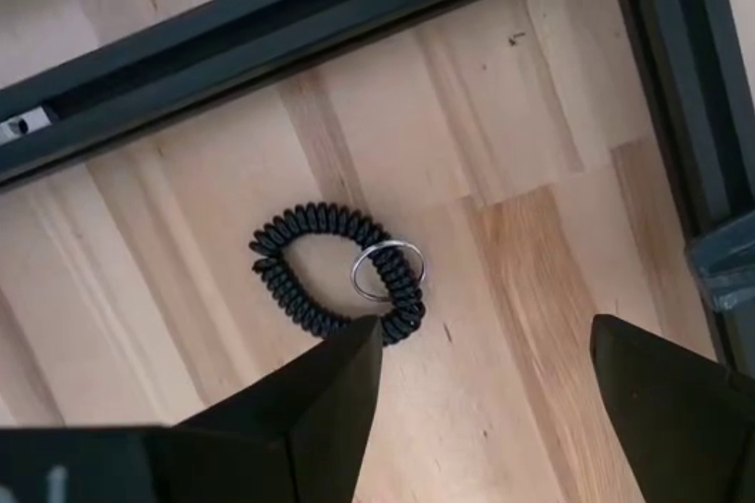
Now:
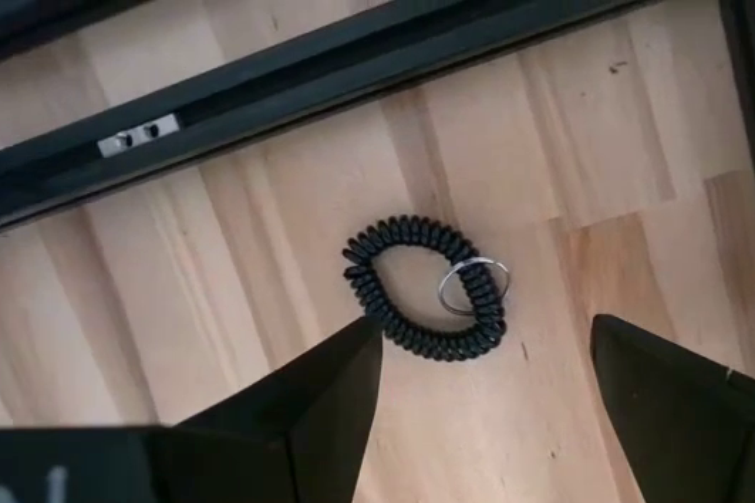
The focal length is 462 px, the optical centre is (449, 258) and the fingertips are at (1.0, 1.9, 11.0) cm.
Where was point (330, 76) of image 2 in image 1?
[216, 58]
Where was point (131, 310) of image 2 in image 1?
[27, 323]
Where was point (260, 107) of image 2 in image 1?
[142, 95]
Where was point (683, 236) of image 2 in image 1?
[593, 206]
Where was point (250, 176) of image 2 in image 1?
[145, 172]
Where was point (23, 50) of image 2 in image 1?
out of view
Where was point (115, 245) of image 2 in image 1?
[2, 254]
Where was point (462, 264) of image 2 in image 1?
[373, 249]
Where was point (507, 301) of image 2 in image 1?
[425, 283]
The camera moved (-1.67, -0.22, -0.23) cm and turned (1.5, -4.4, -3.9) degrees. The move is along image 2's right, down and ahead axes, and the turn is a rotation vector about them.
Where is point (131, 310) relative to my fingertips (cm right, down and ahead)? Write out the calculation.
Same point in image 1: (27, 323)
Lens distortion: small
With the camera's turn undone = (27, 323) rotated by (-1.5, 4.4, 3.9) degrees = (83, 305)
Shift in x = 83 - 131 = -48 px
Pixels from centre = 83 - 449 = -366 px
Depth = (focal length * move right - pixels from centre * move ahead) / shift = (462 * (-1.67) - (-366) * (-0.23)) / (-48) = (-771.54 - 84.18) / (-48) = -855.72 / (-48) = 17.8 cm
Right of the camera = (x - centre x) * depth / focal length = (131 - 449) * 17.8 / 462 = -12.3 cm
Down from the camera = (y - centre y) * depth / focal length = (310 - 258) * 17.8 / 462 = 2.0 cm
Offset = (right, down, depth) - fingertips = (-12.3, 2.0, 17.8) - (1.0, 1.9, 11.0) = (-13.3, 0.1, 6.8) cm
Would the fingertips close on that exact spot? no
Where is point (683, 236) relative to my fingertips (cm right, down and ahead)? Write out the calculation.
Same point in image 1: (593, 206)
Lens distortion: small
With the camera's turn undone = (593, 206) rotated by (-1.5, 4.4, 3.9) degrees = (635, 228)
Shift in x = 635 - 683 = -48 px
Pixels from centre = 635 - 449 = 186 px
Depth = (focal length * move right - pixels from centre * move ahead) / shift = (462 * (-1.67) - 186 * (-0.23)) / (-48) = (-771.54 - (-42.78)) / (-48) = -728.76 / (-48) = 15.2 cm
Right of the camera = (x - centre x) * depth / focal length = (683 - 449) * 15.2 / 462 = 7.7 cm
Down from the camera = (y - centre y) * depth / focal length = (236 - 258) * 15.2 / 462 = -0.7 cm
Offset = (right, down, depth) - fingertips = (7.7, -0.7, 15.2) - (1.0, 1.9, 11.0) = (6.7, -2.6, 4.2) cm
Would the fingertips close on that exact spot? no
